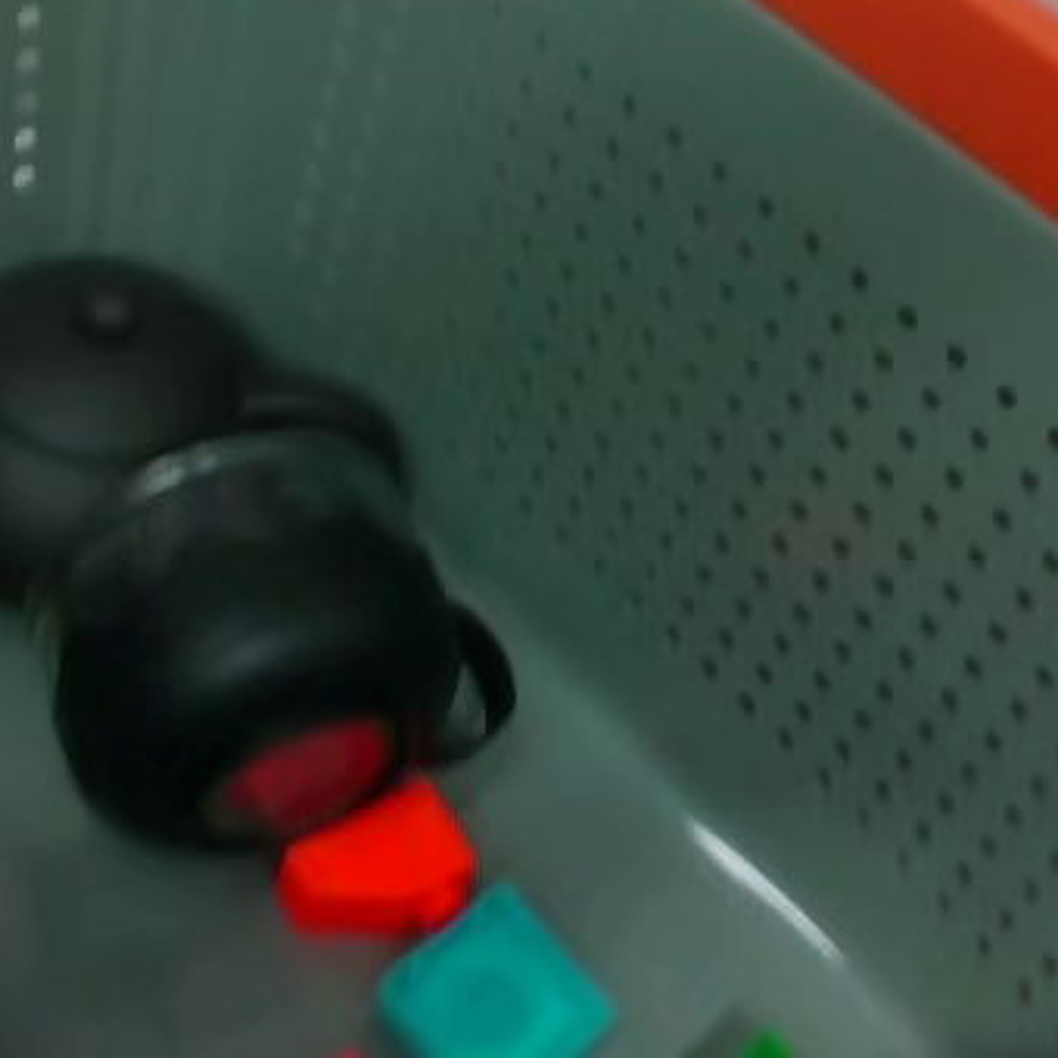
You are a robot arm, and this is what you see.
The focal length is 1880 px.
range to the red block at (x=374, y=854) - 14.2 in.
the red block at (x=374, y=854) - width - 1.4 in.
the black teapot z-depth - 14.2 in.
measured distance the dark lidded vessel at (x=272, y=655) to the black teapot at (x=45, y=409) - 3.0 in.
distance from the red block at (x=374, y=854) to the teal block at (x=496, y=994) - 1.3 in.
